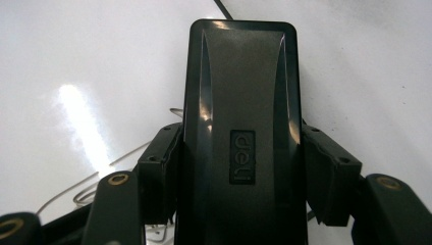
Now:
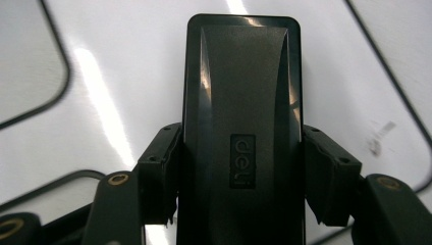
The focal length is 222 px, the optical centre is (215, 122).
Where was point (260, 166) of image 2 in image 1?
moved
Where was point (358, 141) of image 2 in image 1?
hidden
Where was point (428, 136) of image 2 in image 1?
hidden
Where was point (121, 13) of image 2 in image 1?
[15, 58]
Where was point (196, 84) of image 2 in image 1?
moved
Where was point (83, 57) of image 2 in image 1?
out of view
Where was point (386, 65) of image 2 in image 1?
hidden
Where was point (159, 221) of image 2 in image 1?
on the gripper
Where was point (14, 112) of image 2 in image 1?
out of view
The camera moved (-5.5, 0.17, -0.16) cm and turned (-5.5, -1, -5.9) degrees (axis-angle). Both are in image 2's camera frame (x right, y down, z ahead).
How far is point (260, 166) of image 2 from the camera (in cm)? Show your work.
In image 1: it moved, so can't triangulate
Depth ≈ 7.5 cm
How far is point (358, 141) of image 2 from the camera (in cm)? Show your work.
In image 1: hidden, so can't triangulate
Depth ≈ 11.8 cm
